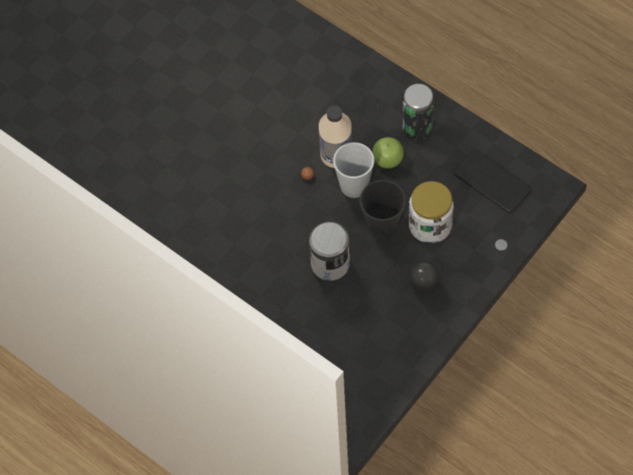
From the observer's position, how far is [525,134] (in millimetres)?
4438

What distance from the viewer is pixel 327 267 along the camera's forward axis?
3.40m

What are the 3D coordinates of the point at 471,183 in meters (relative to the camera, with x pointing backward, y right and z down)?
(-3.527, 0.305, -0.107)

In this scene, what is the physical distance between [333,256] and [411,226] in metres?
0.20

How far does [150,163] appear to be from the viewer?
358.1 cm

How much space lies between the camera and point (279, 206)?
352.7cm

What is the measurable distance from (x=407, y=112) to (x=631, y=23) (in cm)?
128.3

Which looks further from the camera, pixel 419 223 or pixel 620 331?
pixel 620 331

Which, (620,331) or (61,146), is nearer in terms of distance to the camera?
(61,146)

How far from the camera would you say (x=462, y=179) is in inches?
139.12

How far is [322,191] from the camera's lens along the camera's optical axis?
3.54 m

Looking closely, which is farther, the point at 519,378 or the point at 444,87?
the point at 444,87

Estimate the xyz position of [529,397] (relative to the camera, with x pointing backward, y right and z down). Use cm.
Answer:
(-412.0, 49.0, 36.8)

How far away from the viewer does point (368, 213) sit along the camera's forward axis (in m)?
3.50

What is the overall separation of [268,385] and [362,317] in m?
0.44

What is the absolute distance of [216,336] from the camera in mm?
3002

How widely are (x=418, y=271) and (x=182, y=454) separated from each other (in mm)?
769
